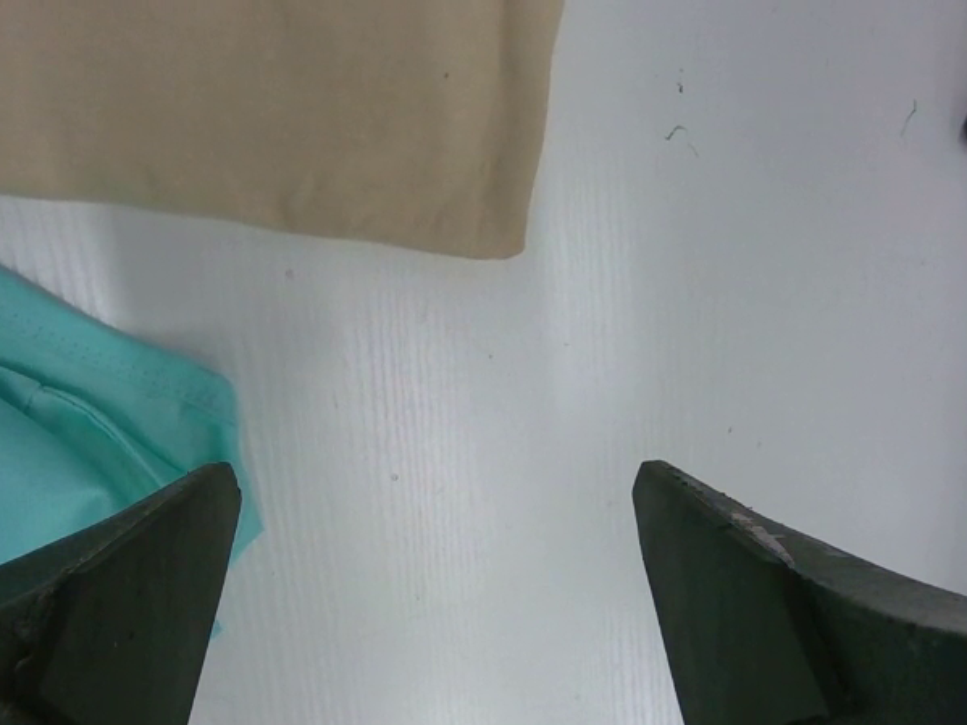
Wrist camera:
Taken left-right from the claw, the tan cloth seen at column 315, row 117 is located 4 centimetres to the left.
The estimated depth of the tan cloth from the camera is 22 centimetres.
